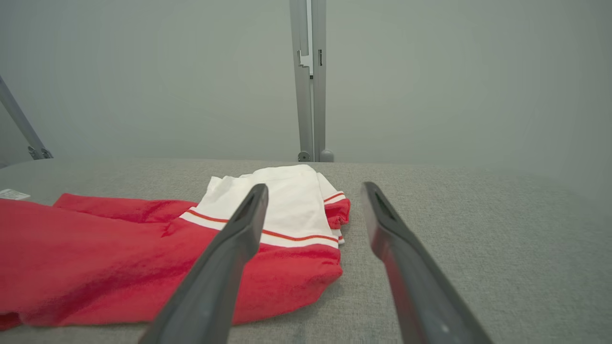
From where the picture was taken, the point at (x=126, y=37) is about 589 millimeters away.
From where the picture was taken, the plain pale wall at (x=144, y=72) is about 633 millimeters away.
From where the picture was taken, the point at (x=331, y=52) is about 554 millimeters away.
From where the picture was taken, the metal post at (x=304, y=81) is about 596 millimeters away.
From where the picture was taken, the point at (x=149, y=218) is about 258 millimeters away.
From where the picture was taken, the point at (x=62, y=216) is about 227 millimeters away.
